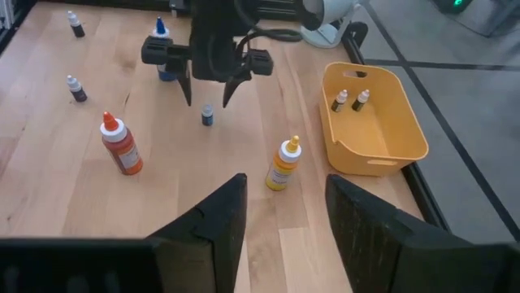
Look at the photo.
(1) If the gripper's lateral error is its position minus the orange bottle @ 118,138's, with rightward positive in the camera view, is that error positive or negative?
Solution: Positive.
(2) When packing items in order from the camera's right side to its left side, would the gripper be packed after the orange bottle @ 118,138?
Solution: No.
(3) To drag the yellow-orange bin @ 376,142 toward the centre of the photo, which way should it be pulled, right or left?
Solution: Left.
